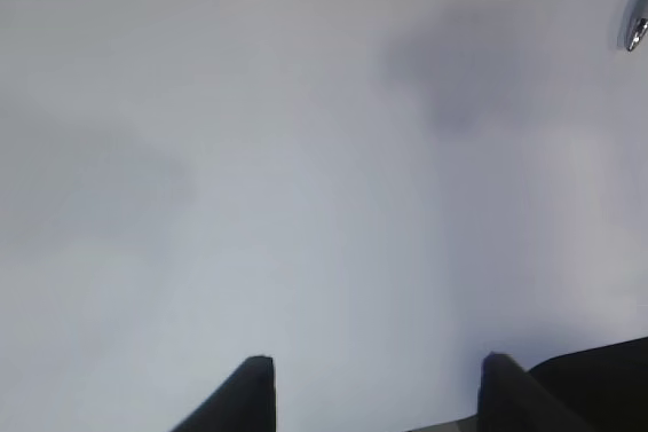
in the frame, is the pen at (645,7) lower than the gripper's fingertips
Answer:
no
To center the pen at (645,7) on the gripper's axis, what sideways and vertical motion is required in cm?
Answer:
14.5 right and 8.3 up
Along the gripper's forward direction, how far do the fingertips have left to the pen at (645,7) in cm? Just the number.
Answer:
22.8
